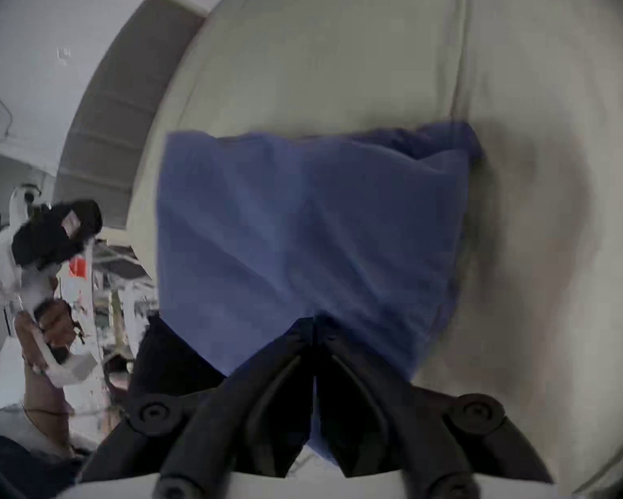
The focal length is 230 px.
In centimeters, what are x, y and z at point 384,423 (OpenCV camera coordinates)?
(1.9, 4.6, 4.7)

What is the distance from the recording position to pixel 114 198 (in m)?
0.66

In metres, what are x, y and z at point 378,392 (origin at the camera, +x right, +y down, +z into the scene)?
(0.020, 0.043, 0.059)

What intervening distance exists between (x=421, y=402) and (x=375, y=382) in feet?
0.05

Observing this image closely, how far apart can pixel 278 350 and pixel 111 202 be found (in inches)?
38.31

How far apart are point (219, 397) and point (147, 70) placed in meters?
1.13

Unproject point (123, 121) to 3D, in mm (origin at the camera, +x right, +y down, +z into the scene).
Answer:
(-742, -472, 590)

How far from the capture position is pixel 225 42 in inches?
10.03

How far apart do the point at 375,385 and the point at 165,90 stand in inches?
41.14

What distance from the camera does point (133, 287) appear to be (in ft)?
2.56

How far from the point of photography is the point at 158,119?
0.55m

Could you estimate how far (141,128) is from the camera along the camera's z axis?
2.160 feet

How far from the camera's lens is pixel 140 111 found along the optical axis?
2.065 ft

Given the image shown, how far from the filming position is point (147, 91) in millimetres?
619

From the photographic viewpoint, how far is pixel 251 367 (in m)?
0.07

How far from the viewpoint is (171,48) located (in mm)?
602
